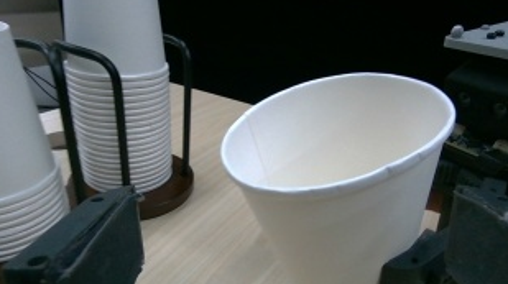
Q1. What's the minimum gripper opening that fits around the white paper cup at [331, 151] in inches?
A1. 3.0 inches.

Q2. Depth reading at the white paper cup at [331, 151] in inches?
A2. 6.5 inches.

